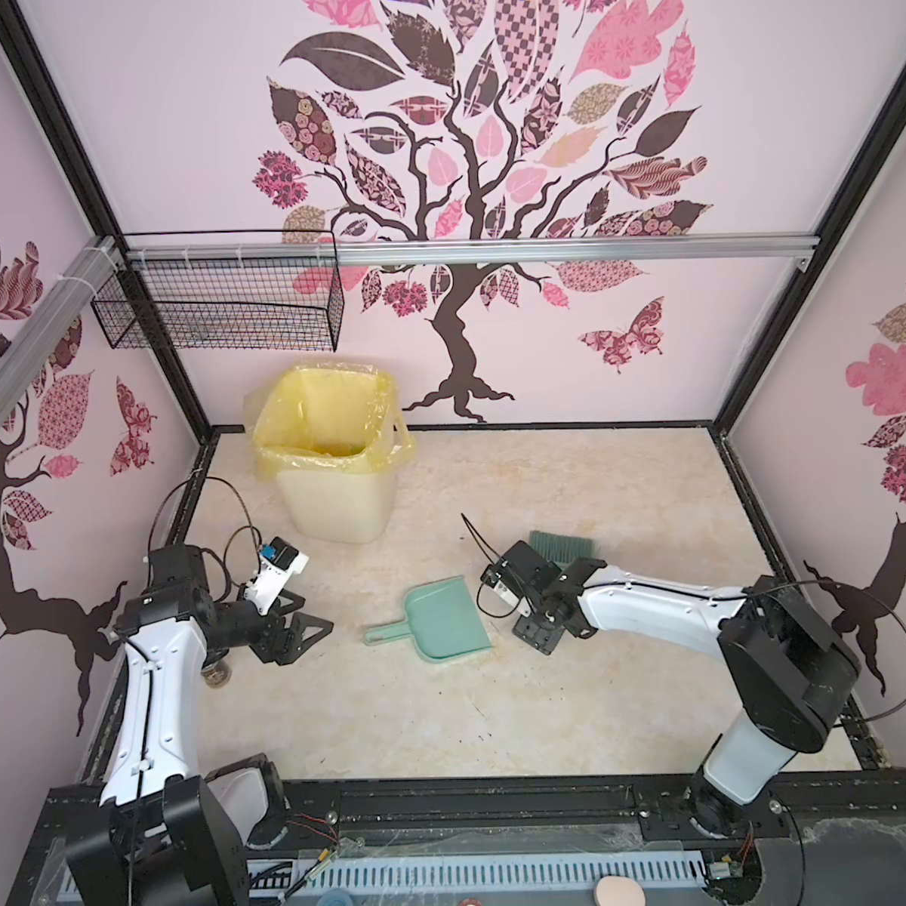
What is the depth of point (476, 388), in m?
1.212
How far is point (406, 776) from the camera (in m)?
0.798
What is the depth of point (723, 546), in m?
1.041
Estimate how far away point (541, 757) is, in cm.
81.0
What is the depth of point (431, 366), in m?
1.179
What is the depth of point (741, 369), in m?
1.165
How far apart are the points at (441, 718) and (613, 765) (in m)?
0.261
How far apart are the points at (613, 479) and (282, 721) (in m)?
0.771
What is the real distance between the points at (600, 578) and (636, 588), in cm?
5.4
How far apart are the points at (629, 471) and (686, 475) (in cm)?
12.2
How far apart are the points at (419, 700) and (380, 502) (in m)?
0.330
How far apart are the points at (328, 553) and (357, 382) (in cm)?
32.6
